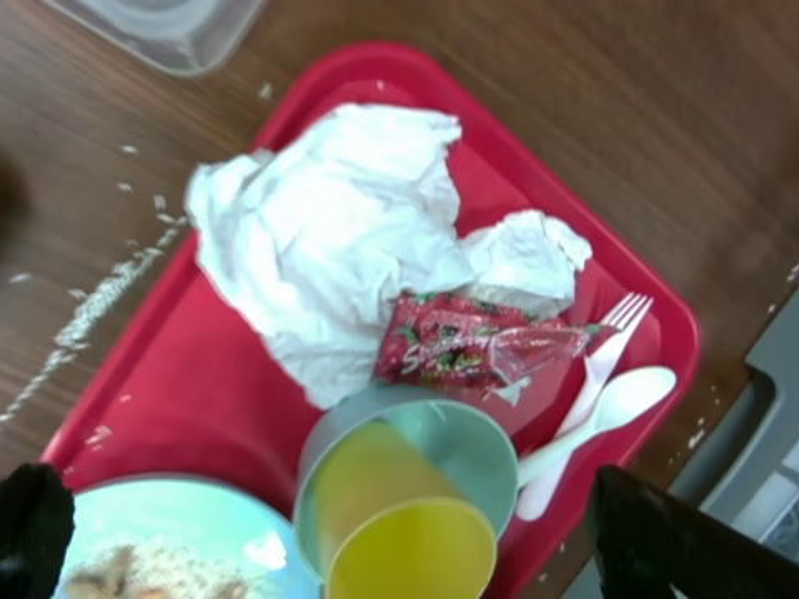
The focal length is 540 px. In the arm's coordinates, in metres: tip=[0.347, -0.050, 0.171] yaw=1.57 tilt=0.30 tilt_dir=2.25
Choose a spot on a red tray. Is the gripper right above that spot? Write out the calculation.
Red tray: at (207, 415)
Spot straight below the gripper: (243, 282)
Offset right in the picture ≈ -0.020 m
Offset up in the picture ≈ -0.076 m
Picture right, in the arm's axes = (cos(yaw), sin(yaw)) = (cos(1.57), sin(1.57)) = (0.001, 1.000)
Picture up, in the arm's axes = (-sin(yaw), cos(yaw)) = (-1.000, 0.001)
Move = offset right × picture right + offset up × picture up = -0.020 × (0.001, 1.000) + (-0.076) × (-1.000, 0.001) = (0.076, -0.020) m
Target = tip + move = (0.347, -0.050) + (0.076, -0.020) = (0.423, -0.070) m
Length of the move = √(0.076² + (-0.020)²) = 0.079 m
Lined up (within 0.02 m)? 0.079 ≥ 0.02, so no
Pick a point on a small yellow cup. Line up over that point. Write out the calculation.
Small yellow cup: at (406, 546)
Spot straight below the gripper: (243, 282)
Offset right in the picture ≈ 0.068 m
Offset up in the picture ≈ -0.120 m
Picture right, in the arm's axes = (cos(yaw), sin(yaw)) = (cos(1.57), sin(1.57)) = (0.001, 1.000)
Picture up, in the arm's axes = (-sin(yaw), cos(yaw)) = (-1.000, 0.001)
Move = offset right × picture right + offset up × picture up = 0.068 × (0.001, 1.000) + (-0.120) × (-1.000, 0.001) = (0.120, 0.068) m
Target = tip + move = (0.347, -0.050) + (0.120, 0.068) = (0.467, 0.018) m
Length of the move = √(0.120² + 0.068²) = 0.138 m
Lined up already (within 0.02 m)? 0.138 ≥ 0.02, so no
